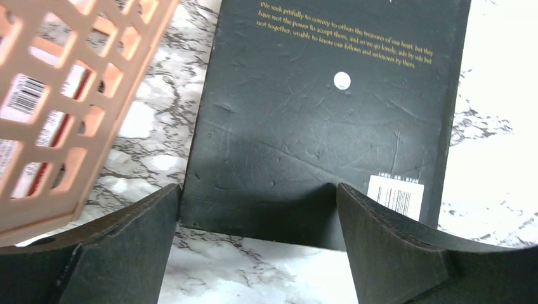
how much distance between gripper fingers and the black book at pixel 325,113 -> about 55 mm
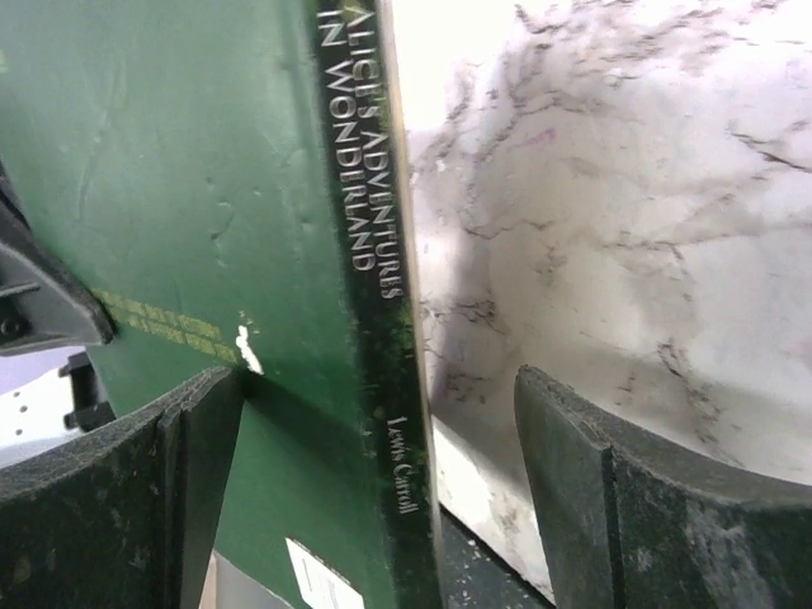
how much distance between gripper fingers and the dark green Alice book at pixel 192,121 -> about 77 mm
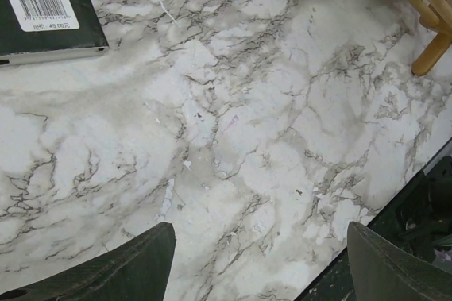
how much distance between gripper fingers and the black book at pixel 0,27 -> about 211 mm
